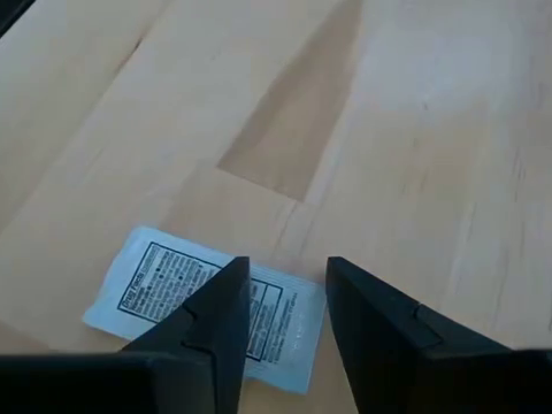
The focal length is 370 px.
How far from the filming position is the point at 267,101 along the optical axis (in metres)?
0.123

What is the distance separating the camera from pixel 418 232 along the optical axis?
11.3cm

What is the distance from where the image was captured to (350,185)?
11.6 centimetres

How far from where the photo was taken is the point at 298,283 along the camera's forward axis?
10.4cm

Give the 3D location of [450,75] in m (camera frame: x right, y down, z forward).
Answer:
(0.062, -0.047, 0.135)

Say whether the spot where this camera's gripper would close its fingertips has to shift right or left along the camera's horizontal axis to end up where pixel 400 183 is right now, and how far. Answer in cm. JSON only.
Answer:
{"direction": "right", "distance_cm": 3.4}

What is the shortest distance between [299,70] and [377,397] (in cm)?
10.2

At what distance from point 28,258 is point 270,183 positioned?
0.234 feet

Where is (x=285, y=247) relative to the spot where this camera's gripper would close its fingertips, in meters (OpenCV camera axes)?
(-0.002, -0.007, -0.002)

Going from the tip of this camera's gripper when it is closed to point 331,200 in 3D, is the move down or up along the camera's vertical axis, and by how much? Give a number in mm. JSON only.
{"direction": "up", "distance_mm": 21}

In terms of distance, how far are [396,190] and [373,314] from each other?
54mm

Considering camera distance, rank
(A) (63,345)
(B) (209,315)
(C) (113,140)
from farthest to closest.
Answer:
(C) (113,140), (A) (63,345), (B) (209,315)

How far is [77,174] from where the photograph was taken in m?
0.108

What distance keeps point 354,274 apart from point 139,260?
58 mm

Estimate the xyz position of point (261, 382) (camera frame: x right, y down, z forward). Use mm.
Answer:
(-4, 45, 94)

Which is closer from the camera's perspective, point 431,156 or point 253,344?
point 253,344

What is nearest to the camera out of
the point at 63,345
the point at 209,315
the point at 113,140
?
the point at 209,315

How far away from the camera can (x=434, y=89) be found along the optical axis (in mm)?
132

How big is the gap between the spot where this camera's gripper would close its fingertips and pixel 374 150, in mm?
47

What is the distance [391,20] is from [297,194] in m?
0.081

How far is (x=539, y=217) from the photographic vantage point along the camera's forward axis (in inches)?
4.67

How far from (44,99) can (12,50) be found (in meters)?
0.024

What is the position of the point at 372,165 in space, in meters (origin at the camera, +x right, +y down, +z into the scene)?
(0.030, -0.013, 0.119)

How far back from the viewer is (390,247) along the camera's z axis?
0.361 feet

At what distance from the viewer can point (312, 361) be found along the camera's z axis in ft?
0.318

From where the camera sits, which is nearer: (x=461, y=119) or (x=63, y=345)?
(x=63, y=345)

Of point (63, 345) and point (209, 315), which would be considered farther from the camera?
point (63, 345)
